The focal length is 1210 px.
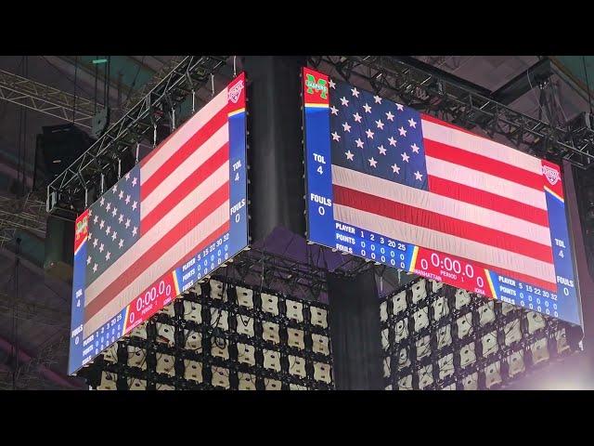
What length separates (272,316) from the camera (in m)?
16.9

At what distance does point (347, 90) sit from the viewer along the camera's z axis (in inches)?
561

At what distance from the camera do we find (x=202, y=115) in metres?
14.4

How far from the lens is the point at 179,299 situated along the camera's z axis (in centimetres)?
1478

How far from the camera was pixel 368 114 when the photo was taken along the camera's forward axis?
47.0 feet

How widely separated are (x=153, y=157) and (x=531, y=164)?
4.84 metres

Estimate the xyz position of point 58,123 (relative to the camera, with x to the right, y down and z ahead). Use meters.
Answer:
(-4.71, -1.97, 23.92)

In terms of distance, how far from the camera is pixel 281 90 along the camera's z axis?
13.7m

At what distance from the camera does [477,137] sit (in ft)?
50.0

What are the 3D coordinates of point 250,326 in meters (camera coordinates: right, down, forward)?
(-0.65, 1.43, 16.70)

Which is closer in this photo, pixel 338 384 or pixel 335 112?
pixel 335 112

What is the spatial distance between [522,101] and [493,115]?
5.81 m

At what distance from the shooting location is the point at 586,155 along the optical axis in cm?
1688

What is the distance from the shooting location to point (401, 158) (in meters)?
14.3

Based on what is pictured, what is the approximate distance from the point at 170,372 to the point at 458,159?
4.84 meters

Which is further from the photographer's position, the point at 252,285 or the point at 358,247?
the point at 252,285

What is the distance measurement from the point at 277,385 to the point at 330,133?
14.8ft

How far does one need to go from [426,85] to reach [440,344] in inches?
144

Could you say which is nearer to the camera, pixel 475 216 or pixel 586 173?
pixel 475 216

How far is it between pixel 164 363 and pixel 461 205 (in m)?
4.64

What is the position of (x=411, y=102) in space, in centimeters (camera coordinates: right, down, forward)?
(160, -168, 1689)
